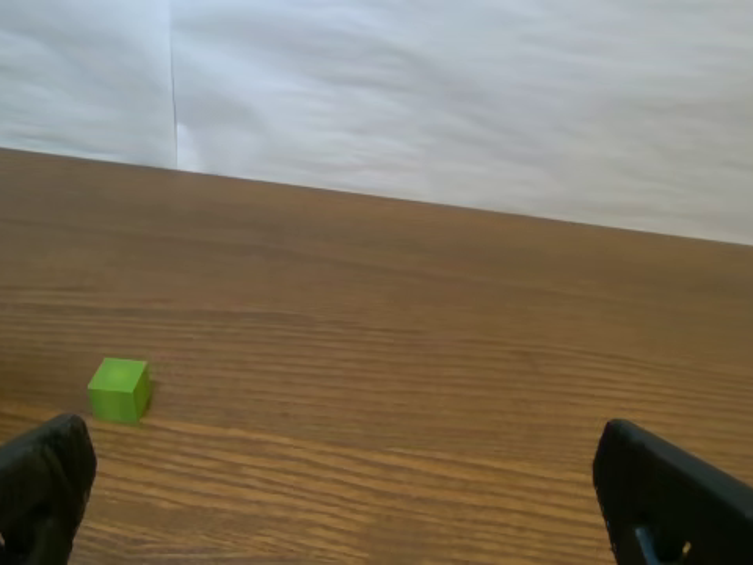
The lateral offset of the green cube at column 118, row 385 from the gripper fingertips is 13 centimeters to the left.
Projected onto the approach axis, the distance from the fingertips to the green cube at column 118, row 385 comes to 16 centimeters.
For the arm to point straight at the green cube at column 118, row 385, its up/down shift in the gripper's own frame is 12 centimeters down.
